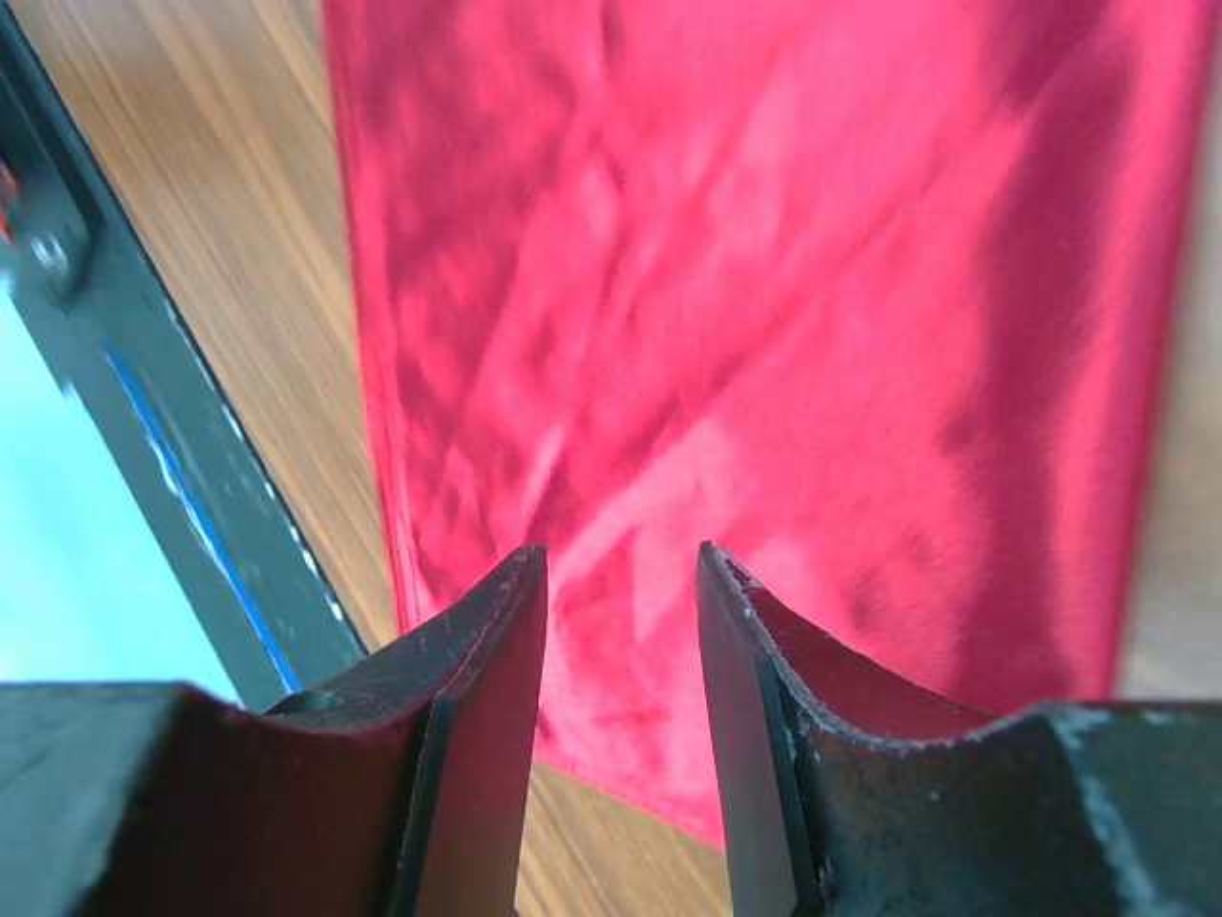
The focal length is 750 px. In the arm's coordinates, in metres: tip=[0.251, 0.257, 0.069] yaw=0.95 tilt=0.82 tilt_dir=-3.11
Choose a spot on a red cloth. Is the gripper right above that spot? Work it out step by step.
Red cloth: at (787, 281)
Spot straight below the gripper: (743, 490)
Error right in the picture ≈ 0.009 m
Error up in the picture ≈ 0.053 m
Picture right, in the arm's axes = (cos(yaw), sin(yaw)) = (cos(0.95), sin(0.95)) = (0.582, 0.813)
Picture up, in the arm's axes = (-sin(yaw), cos(yaw)) = (-0.813, 0.582)
Move = error right * picture right + error up * picture up = 0.009 * (0.582, 0.813) + 0.053 * (-0.813, 0.582) = (-0.038, 0.038) m
Target = tip + move = (0.251, 0.257) + (-0.038, 0.038) = (0.213, 0.295) m
Distance to move = sqrt((-0.038)^2 + 0.038^2) = 0.054 m
Lined up (within 0.02 m)? 0.054 >= 0.02, so no
